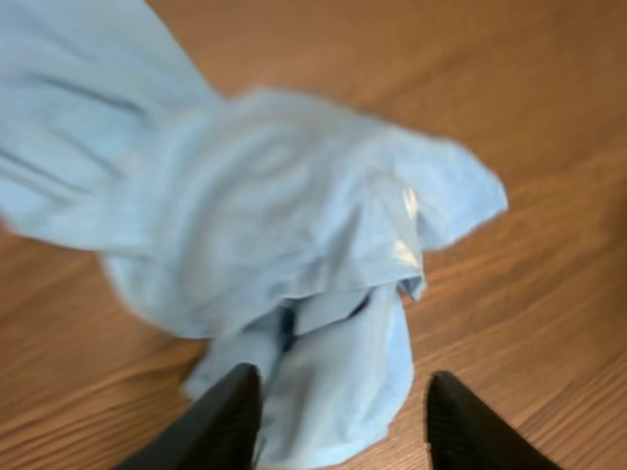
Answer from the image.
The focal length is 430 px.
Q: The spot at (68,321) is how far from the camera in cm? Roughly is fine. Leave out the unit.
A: 28
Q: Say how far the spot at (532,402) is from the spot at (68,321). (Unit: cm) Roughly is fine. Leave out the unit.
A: 34
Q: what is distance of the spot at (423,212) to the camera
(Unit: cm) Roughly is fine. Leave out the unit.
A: 31
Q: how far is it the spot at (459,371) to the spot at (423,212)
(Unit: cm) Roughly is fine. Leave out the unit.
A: 12
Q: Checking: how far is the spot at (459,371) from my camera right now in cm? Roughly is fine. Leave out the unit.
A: 31
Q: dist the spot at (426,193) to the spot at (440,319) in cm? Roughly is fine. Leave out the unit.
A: 10
